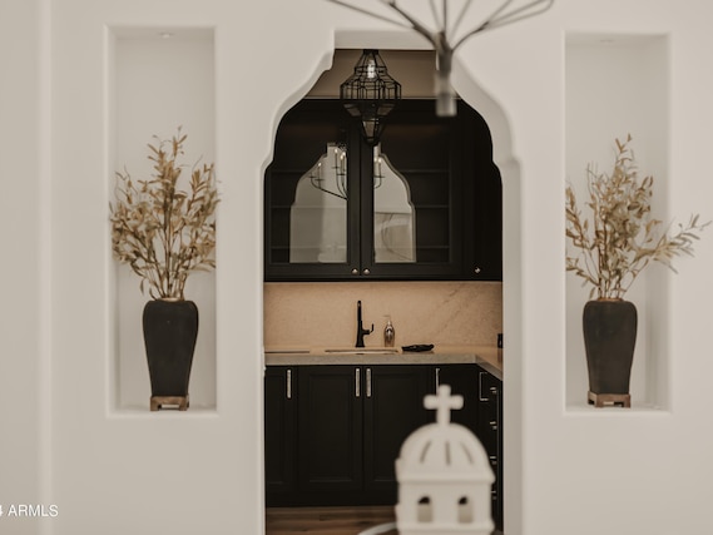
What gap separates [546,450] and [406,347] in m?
2.42

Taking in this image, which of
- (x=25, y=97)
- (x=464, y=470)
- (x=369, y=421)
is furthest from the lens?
(x=369, y=421)

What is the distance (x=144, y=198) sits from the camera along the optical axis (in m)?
3.90

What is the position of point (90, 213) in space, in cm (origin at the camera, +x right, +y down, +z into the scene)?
(-112, -23, 377)

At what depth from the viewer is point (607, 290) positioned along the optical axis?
3842 millimetres

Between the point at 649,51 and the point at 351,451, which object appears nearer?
the point at 649,51

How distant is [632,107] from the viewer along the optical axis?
403cm

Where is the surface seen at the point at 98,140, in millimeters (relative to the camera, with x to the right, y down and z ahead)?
(-1092, -535, 3772)

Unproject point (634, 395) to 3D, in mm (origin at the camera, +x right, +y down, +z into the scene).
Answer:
(1269, 583, 4032)

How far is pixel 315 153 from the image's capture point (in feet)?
20.2

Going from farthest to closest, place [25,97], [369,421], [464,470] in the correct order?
1. [369,421]
2. [25,97]
3. [464,470]

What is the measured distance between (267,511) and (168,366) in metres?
2.51

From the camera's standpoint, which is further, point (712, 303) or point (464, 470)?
point (712, 303)

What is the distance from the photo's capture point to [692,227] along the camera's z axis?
3823 millimetres

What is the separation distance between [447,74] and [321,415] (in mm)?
3915

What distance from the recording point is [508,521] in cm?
401

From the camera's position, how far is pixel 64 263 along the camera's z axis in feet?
12.4

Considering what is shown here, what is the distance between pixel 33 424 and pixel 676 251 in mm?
2814

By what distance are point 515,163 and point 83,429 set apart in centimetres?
217

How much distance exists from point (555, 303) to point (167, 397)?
1706mm

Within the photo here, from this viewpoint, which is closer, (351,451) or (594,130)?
(594,130)

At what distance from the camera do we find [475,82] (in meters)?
3.81

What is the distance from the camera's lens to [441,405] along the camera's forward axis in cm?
218
